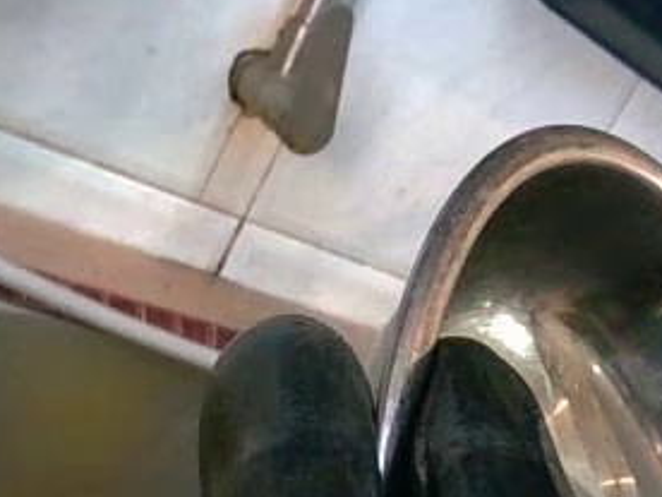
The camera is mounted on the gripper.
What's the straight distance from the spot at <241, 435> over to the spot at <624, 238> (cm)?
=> 11.9
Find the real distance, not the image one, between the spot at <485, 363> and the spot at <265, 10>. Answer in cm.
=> 42.3
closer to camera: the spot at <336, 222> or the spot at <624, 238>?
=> spot at <624, 238>
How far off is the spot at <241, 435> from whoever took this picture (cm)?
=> 8.1
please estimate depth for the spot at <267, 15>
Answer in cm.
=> 49.4
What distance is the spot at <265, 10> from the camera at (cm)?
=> 49.2
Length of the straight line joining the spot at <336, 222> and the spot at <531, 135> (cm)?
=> 42.3
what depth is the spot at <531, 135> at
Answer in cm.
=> 14.1
